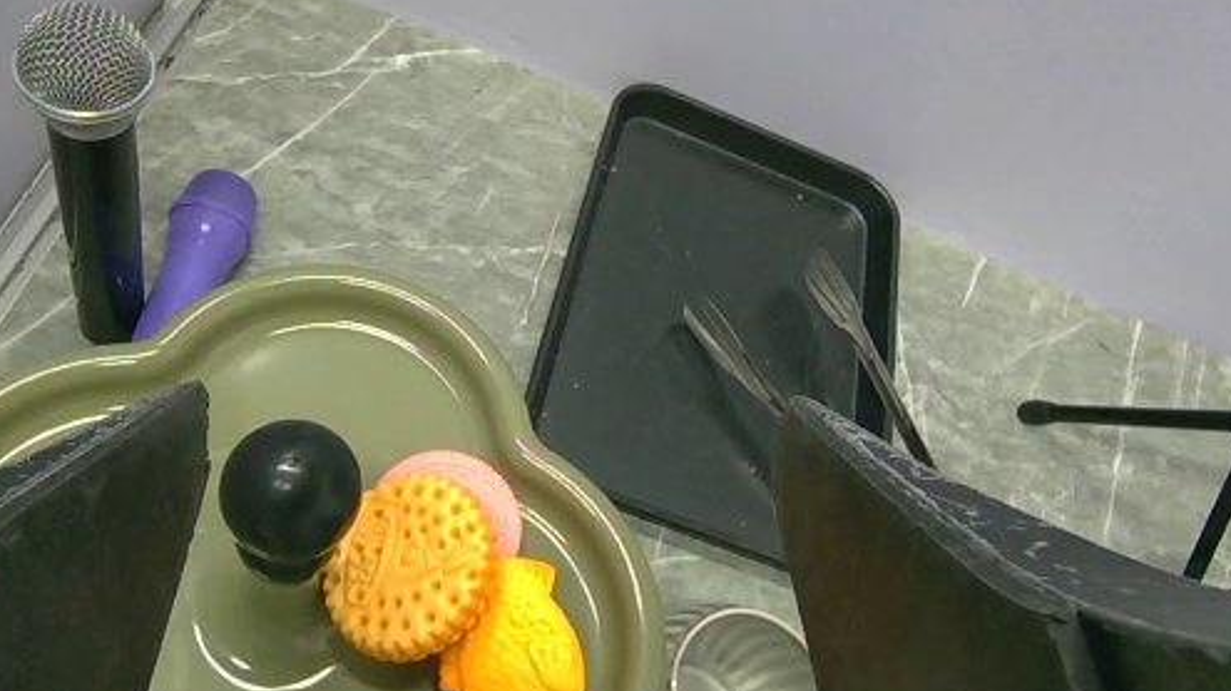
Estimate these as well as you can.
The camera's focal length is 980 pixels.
In a left-right flipped copy of this picture, which side would the pink biscuit be on relative to the black knob, right or left?
left

Would light from a torch held at the pink biscuit have to travel left or right across the picture to reach the black knob?
left

With y measured upward from the image's bottom edge, which of the orange fish pastry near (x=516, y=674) or the pink biscuit comes first when sorting by y descending?
the pink biscuit

